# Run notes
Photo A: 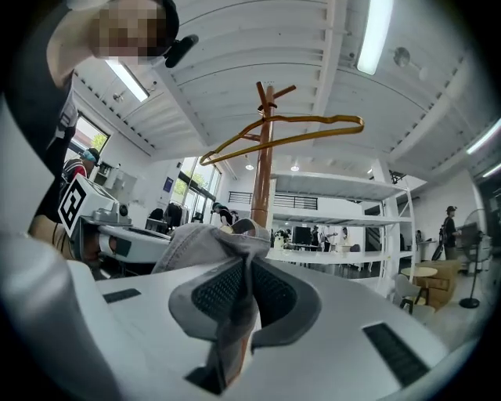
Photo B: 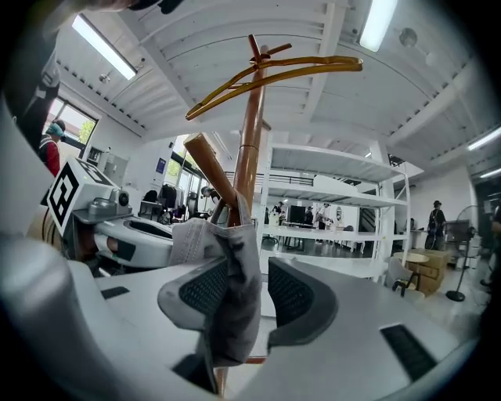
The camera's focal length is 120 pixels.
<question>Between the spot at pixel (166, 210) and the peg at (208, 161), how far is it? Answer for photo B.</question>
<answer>approximately 4.23 meters</answer>
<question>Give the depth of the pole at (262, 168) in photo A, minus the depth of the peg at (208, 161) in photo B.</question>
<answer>0.14 meters</answer>
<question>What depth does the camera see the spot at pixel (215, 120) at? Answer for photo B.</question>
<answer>approximately 1.97 meters</answer>
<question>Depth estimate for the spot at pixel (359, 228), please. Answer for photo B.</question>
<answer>approximately 2.75 meters</answer>
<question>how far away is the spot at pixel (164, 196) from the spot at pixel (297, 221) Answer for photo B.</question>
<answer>approximately 3.98 meters</answer>
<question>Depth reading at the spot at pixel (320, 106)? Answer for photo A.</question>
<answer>approximately 1.13 meters</answer>
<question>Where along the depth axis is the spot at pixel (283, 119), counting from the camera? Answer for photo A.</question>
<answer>approximately 0.23 meters</answer>
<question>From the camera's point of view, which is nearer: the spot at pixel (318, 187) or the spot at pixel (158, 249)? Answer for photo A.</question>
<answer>the spot at pixel (158, 249)</answer>
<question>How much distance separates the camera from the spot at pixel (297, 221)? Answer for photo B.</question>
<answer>approximately 2.88 meters</answer>
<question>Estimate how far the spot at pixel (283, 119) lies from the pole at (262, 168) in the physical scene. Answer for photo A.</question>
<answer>approximately 0.13 meters</answer>
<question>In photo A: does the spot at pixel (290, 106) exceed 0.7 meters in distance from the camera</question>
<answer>yes</answer>
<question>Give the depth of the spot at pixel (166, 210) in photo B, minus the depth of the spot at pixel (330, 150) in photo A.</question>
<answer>1.51 meters</answer>
